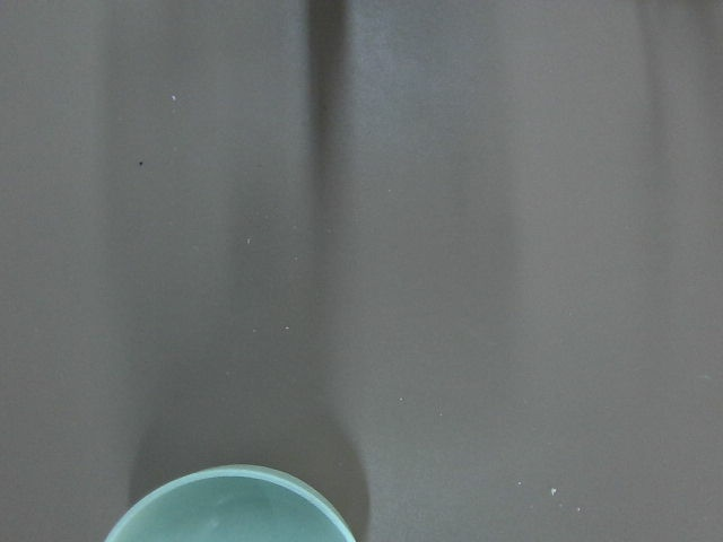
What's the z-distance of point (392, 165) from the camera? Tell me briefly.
From where the picture was taken, point (392, 165) is about 308 mm away.
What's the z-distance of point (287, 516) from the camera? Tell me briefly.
From where the picture was taken, point (287, 516) is about 290 mm away.
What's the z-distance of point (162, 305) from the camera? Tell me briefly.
From where the picture was taken, point (162, 305) is about 303 mm away.
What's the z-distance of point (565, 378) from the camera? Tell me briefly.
From where the picture was taken, point (565, 378) is about 302 mm away.
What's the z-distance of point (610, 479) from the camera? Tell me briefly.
From where the picture was taken, point (610, 479) is about 299 mm away.
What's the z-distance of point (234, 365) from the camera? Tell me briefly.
From where the picture was taken, point (234, 365) is about 301 mm away.
